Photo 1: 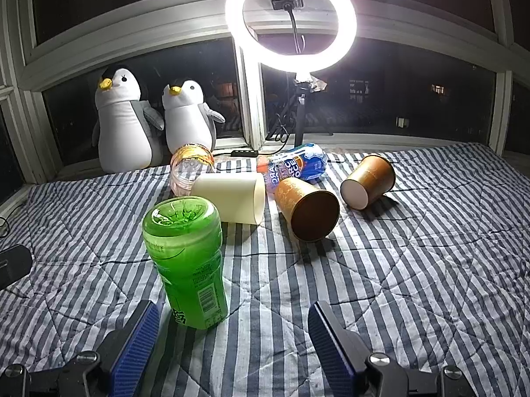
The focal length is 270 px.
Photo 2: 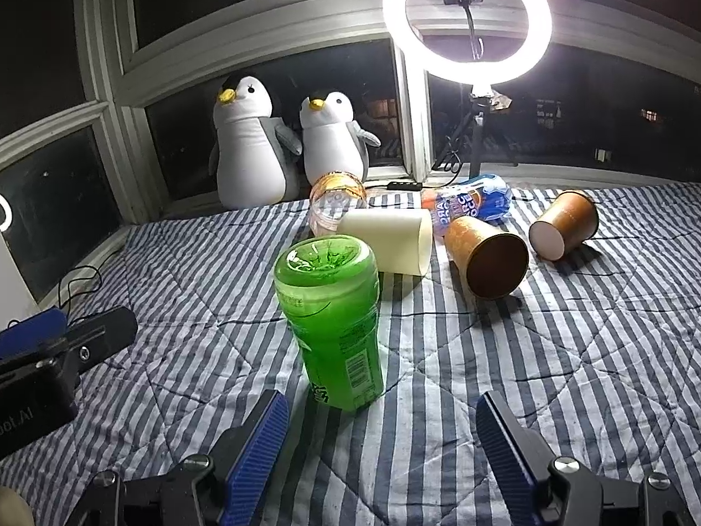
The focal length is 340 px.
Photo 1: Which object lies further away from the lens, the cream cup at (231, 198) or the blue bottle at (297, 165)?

blue bottle

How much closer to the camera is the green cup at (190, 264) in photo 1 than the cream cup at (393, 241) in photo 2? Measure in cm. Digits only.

14.4

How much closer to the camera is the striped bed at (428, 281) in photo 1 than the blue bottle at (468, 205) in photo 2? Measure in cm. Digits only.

17.0

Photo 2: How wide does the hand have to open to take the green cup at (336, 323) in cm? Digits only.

5.6

